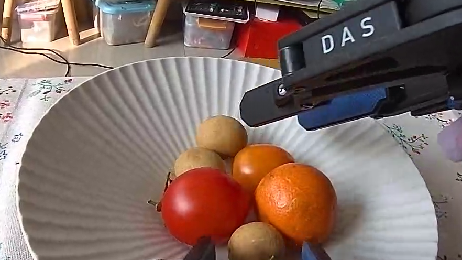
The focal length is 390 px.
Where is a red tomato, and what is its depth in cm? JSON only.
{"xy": [205, 204], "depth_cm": 17.0}
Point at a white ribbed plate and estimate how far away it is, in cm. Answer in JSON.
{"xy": [87, 156], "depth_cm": 18.7}
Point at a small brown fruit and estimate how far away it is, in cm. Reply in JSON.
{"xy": [255, 250], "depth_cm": 16.2}
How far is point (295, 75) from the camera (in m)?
0.120
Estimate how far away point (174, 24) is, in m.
1.129
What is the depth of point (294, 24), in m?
1.125
